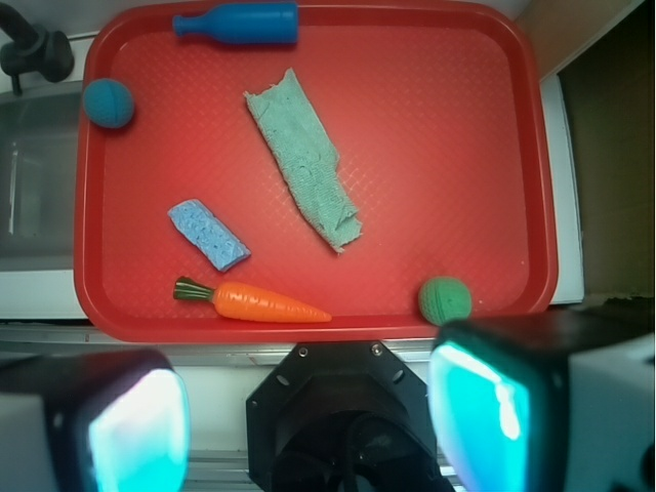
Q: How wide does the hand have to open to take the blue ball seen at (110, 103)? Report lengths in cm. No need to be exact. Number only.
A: 4
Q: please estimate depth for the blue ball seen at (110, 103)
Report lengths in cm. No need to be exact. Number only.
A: 27
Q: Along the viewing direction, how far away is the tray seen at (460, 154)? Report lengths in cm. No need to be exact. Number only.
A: 31
